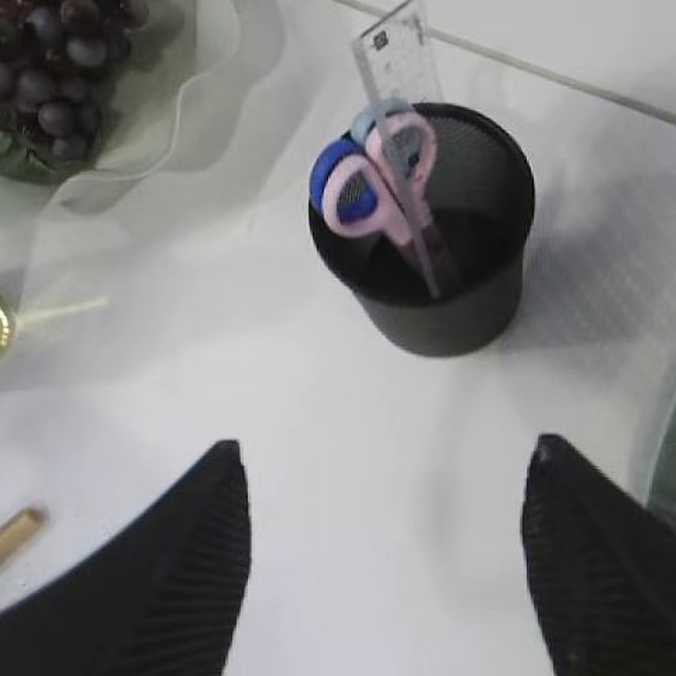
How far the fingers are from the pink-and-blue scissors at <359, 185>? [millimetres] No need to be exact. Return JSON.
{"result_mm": 150}
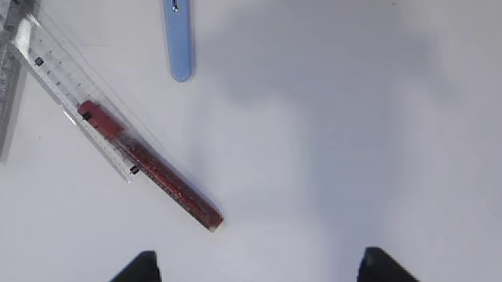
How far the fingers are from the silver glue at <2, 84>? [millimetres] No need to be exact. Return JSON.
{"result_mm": 286}
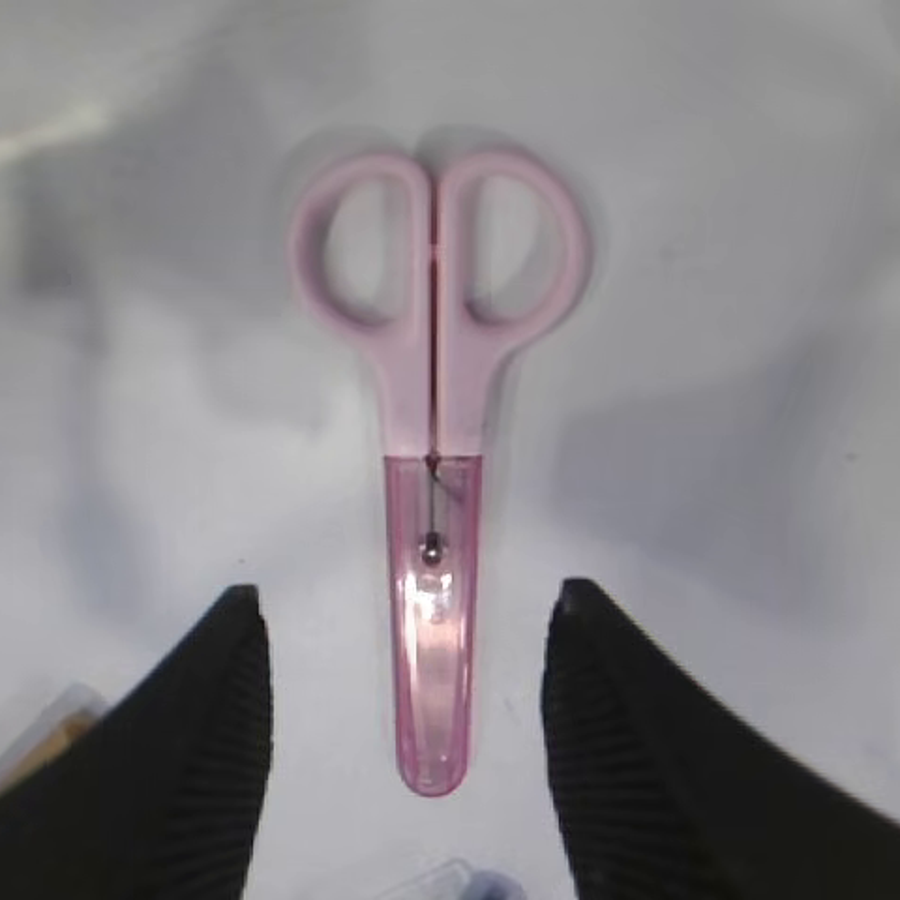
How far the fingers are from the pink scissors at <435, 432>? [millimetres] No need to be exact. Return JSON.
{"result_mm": 57}
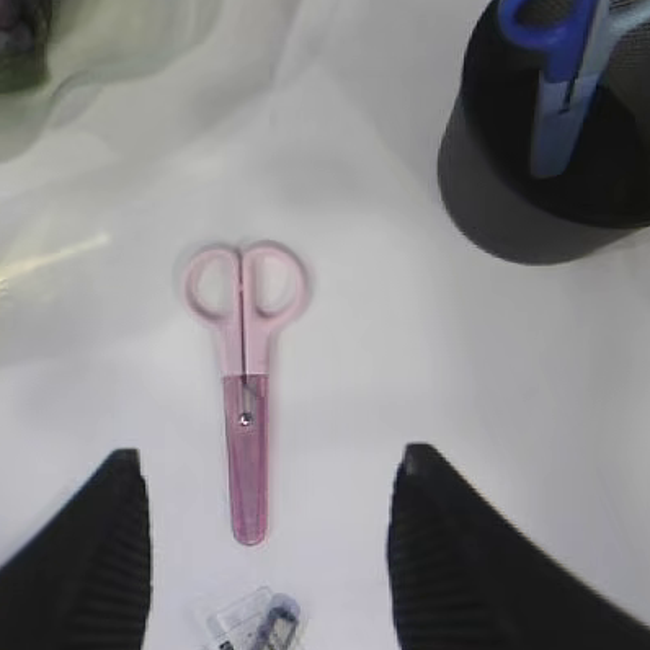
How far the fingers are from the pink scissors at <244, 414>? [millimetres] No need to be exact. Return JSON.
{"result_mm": 211}
